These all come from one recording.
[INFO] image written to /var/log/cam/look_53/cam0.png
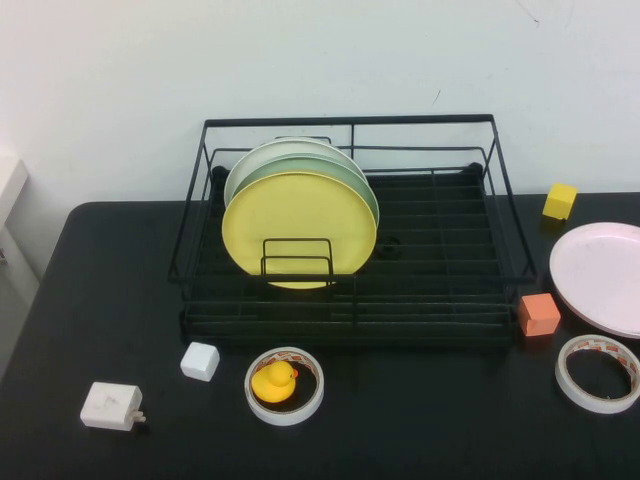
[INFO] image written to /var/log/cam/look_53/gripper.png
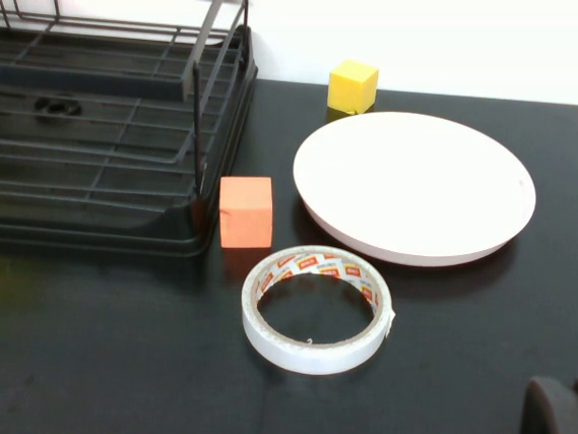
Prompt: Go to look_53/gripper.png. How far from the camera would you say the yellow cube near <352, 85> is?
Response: 59.2 cm from the camera.

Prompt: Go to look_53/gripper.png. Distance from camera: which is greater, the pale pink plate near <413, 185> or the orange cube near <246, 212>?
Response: That would be the pale pink plate.

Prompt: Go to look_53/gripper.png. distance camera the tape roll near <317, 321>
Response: The depth is 39.9 cm.

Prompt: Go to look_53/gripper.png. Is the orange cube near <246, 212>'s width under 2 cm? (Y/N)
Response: N.

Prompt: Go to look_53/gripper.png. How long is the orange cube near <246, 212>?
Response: It's about 5.2 cm long.

